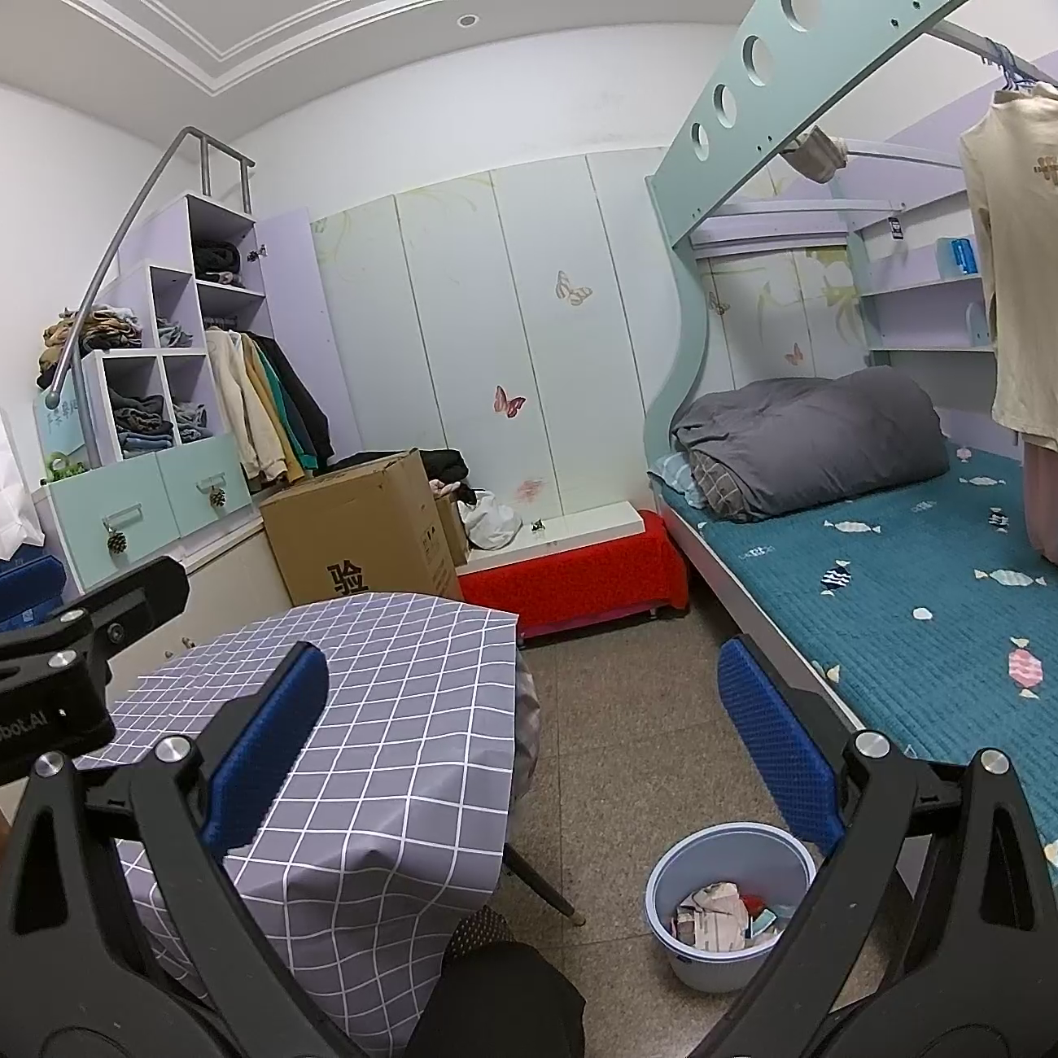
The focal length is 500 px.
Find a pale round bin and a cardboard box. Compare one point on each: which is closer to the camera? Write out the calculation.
Pale round bin: pixel (767, 861), depth ≈ 57.0 cm
Cardboard box: pixel (450, 516), depth ≈ 173.5 cm
Compare the depths: 57.0 < 173.5
Closer: pale round bin
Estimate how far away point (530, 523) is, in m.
2.044
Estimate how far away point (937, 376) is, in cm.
143.3
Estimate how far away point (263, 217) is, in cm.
175.9
